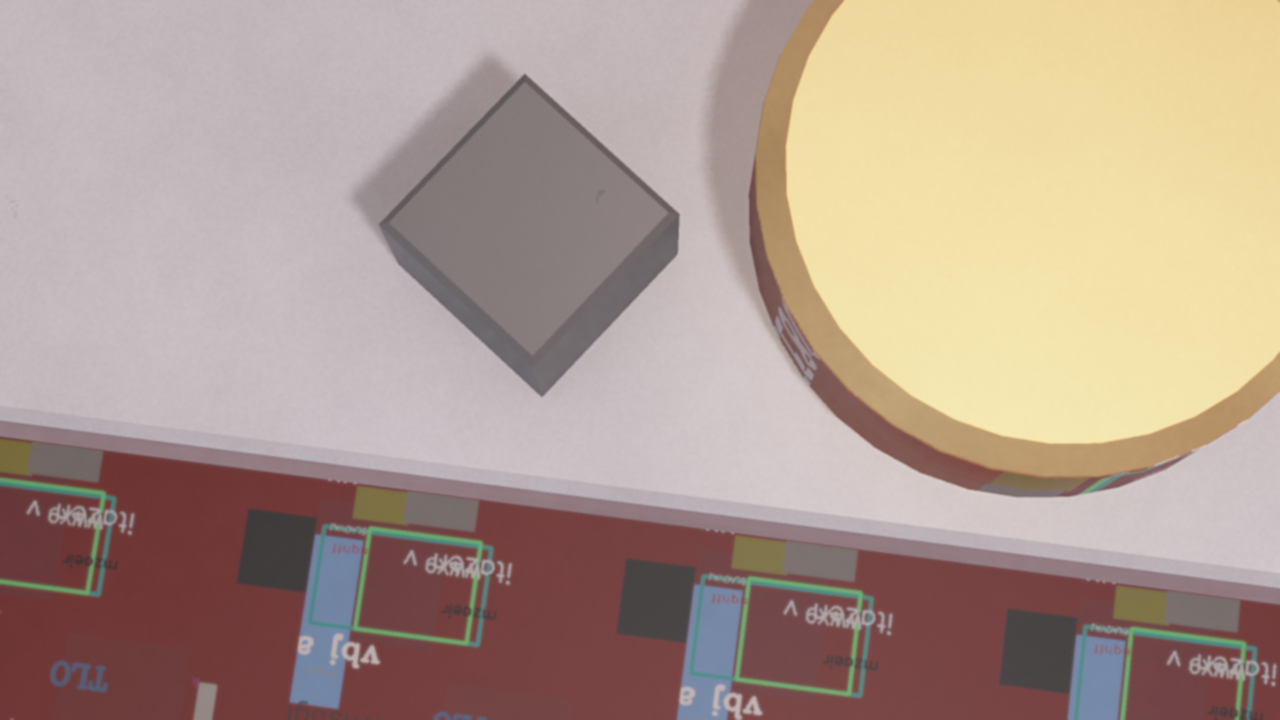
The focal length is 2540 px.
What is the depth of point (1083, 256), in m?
0.35
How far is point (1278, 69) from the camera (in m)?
0.35
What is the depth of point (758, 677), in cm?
102.6
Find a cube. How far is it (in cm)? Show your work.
Pixel: (533, 234)
Edge pixels: (454, 316), (611, 152)
Apparent size = sqrt((611 - 454)^2 + (316 - 152)^2) = 227 px
Physical size: about 3.4 cm
Distance = focal length * physical size / apparent size = 2540 * 3.4 / 227 = 38.0 cm
